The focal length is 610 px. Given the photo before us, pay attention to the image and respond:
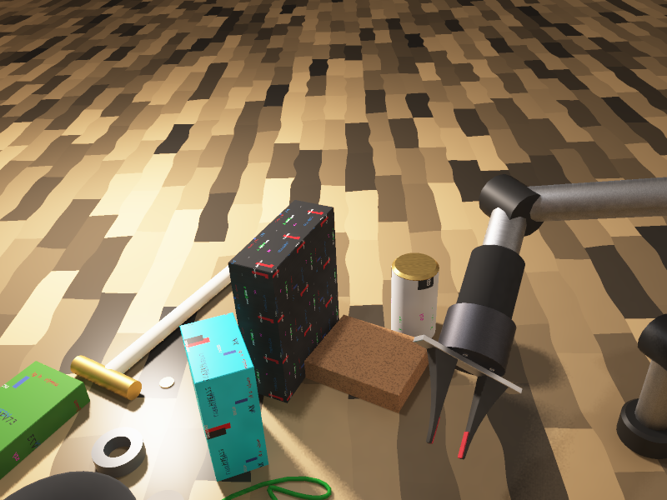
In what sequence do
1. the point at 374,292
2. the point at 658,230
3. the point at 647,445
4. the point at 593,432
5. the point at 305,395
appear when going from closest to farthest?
the point at 647,445
the point at 593,432
the point at 305,395
the point at 374,292
the point at 658,230

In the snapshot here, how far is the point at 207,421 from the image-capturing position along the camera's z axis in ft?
2.16

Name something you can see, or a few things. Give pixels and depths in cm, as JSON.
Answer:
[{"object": "box", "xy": [368, 362], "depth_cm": 82.2}]

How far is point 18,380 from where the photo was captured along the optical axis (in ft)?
2.68

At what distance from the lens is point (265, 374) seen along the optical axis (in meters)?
0.80

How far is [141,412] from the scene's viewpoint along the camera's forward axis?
808mm

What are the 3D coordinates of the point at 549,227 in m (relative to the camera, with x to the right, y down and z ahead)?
(0.408, -0.043, 1.158)

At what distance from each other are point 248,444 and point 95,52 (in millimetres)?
2136

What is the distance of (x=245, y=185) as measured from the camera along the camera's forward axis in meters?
1.36

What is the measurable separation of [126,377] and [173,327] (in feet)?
0.41

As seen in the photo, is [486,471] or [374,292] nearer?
[486,471]

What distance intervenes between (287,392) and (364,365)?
0.11 metres

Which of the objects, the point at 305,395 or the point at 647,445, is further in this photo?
the point at 305,395

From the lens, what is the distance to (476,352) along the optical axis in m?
0.58

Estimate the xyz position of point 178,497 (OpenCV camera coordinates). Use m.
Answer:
(-0.109, 0.174, 0.432)

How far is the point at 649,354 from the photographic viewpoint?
66.9 cm

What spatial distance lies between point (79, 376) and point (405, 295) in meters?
0.47

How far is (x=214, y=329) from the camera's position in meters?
0.70
